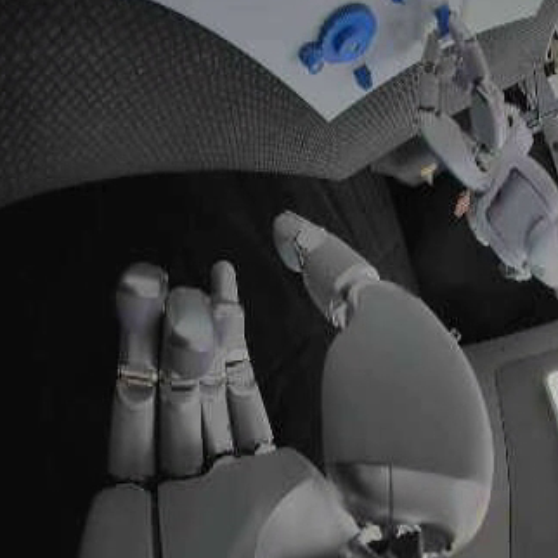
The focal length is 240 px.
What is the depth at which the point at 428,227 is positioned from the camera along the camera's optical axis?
264.9 centimetres

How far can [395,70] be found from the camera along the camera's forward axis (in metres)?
0.270

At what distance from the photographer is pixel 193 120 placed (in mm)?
221

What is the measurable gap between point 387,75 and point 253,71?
210mm

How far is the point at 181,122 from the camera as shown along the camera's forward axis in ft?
0.700

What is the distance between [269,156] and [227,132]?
12.9cm

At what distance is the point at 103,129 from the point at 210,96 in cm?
10.4

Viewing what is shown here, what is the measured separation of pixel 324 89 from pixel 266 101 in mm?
82

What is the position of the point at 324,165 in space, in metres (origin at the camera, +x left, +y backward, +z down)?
(-0.115, -0.567, -0.231)

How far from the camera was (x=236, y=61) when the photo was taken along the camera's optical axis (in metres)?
0.180

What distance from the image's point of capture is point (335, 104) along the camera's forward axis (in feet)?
1.040

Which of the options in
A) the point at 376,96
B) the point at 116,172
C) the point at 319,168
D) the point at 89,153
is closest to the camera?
the point at 89,153

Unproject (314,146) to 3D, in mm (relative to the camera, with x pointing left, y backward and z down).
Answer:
(-69, -437, -210)

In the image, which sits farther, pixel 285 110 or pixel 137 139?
pixel 285 110

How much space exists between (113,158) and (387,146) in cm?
67.3

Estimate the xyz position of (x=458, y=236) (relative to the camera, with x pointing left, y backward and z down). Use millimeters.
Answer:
(-2200, -2398, -483)

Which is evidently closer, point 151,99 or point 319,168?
point 151,99

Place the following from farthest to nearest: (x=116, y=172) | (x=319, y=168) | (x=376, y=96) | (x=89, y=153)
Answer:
(x=319, y=168) → (x=376, y=96) → (x=116, y=172) → (x=89, y=153)

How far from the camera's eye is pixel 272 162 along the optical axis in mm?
418

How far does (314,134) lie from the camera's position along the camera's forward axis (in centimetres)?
38.8

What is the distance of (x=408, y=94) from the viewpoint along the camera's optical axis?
13.88 inches

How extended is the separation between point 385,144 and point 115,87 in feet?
2.160

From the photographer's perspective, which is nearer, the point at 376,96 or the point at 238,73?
the point at 238,73
